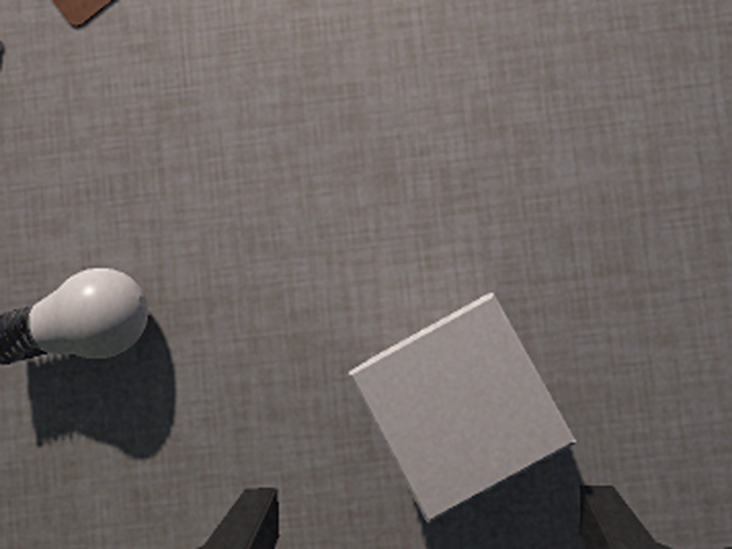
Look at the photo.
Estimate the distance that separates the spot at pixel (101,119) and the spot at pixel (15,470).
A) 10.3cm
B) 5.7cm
A)
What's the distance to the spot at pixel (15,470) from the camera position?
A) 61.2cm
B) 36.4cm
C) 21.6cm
C)
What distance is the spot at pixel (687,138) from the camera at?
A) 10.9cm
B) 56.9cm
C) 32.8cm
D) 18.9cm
D)
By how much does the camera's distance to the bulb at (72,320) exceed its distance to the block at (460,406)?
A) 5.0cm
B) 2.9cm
B)
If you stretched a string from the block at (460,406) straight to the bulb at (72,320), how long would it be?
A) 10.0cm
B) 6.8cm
A)
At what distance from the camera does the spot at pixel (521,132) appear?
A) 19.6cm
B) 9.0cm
A)
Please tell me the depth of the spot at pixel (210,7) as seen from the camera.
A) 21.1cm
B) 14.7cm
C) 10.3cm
A)
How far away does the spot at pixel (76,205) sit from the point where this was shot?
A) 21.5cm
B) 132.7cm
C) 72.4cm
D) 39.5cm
A)
